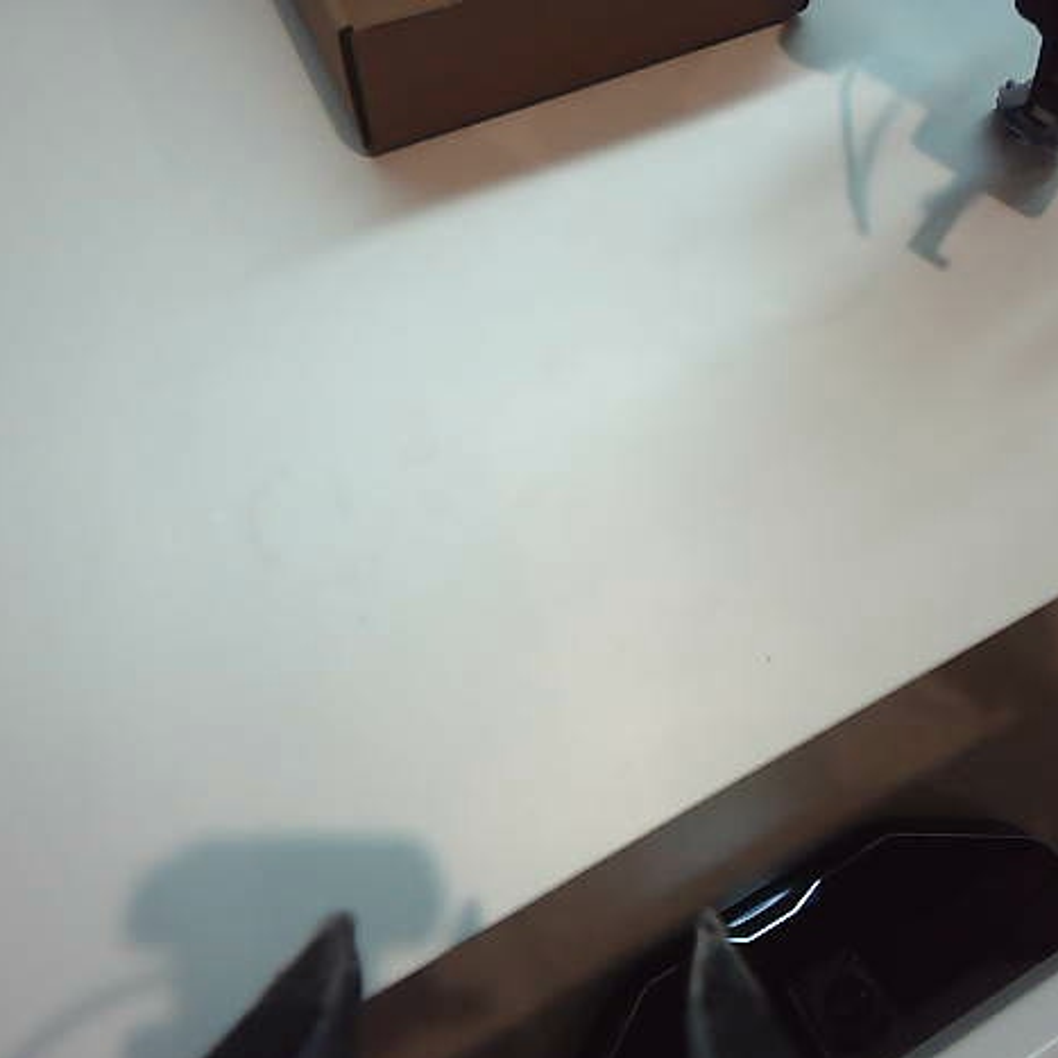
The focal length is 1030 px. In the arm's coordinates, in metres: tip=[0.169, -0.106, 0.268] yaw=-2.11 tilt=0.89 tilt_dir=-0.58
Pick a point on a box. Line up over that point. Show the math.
Box: at (422, 69)
Where the gripper would land: (546, 956)
Gap right in the image ≈ -0.061 m
Gap up in the image ≈ 0.303 m
Image right, in the arm's axes = (cos(yaw), sin(yaw)) = (cos(-2.11), sin(-2.11)) = (-0.513, -0.858)
Image up, in the arm's axes = (-sin(yaw), cos(yaw)) = (0.858, -0.513)
Move = gap right × image right + gap up × image up = -0.061 × (-0.513, -0.858) + 0.303 × (0.858, -0.513) = (0.291, -0.103) m
Goal = tip + move = (0.169, -0.106) + (0.291, -0.103) = (0.460, -0.209) m
Length of the move = √(0.291² + (-0.103)²) = 0.309 m
Lined up before moving (within 0.02 m)? 0.309 ≥ 0.02, so no
